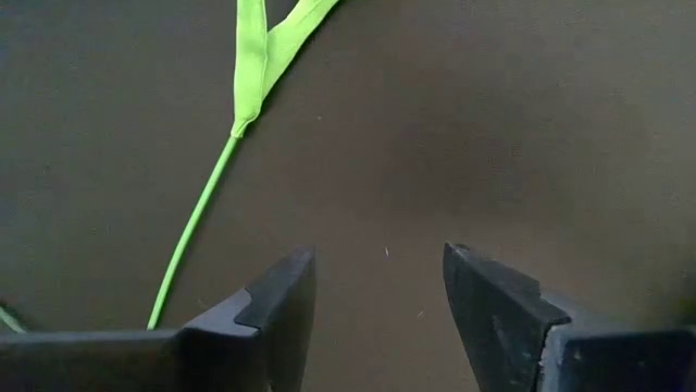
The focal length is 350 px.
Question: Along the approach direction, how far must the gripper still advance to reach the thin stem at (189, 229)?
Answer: 4.3 inches

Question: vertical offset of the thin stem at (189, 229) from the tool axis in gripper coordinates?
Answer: Down 1.7 inches

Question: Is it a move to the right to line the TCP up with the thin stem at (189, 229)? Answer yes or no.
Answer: No

